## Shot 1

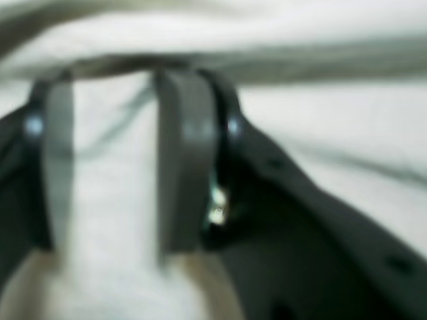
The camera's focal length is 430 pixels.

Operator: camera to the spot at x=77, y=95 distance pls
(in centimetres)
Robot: 11.1
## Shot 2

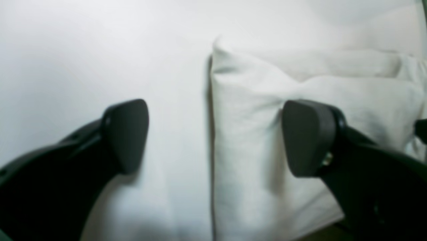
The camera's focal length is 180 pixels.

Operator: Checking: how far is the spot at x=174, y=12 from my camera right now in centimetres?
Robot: 11.3
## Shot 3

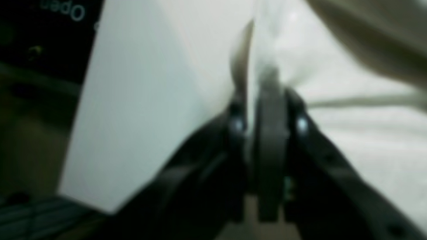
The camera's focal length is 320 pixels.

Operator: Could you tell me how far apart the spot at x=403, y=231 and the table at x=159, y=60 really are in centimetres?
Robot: 21.1
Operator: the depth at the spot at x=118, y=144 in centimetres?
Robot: 25.1
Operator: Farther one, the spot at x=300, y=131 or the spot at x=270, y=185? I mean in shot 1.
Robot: spot at x=300, y=131
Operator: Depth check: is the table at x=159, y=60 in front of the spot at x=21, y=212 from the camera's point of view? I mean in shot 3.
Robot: yes
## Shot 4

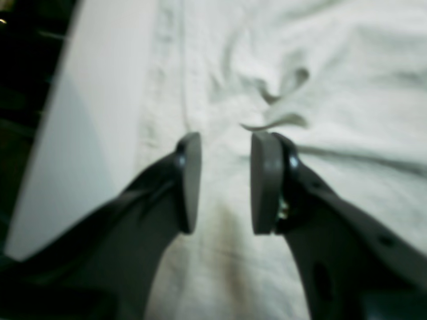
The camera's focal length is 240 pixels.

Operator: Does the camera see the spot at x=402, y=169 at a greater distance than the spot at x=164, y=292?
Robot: no
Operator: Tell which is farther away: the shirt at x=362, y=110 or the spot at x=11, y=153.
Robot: spot at x=11, y=153
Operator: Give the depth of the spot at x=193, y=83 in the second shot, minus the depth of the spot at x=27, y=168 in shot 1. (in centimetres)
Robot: 3.7
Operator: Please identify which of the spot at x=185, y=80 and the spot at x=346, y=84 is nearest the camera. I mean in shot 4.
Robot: spot at x=346, y=84
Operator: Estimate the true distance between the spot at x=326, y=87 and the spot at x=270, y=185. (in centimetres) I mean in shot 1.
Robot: 4.7
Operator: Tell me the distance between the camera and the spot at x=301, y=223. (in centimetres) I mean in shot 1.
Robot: 7.7
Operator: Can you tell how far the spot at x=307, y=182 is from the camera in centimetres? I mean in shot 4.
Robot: 8.3
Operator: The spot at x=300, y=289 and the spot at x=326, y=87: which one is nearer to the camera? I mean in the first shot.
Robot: spot at x=300, y=289
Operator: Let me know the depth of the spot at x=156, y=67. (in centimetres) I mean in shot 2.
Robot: 11.1
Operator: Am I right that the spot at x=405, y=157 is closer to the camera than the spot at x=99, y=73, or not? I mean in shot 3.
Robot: yes
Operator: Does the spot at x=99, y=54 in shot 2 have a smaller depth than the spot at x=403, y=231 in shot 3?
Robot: no
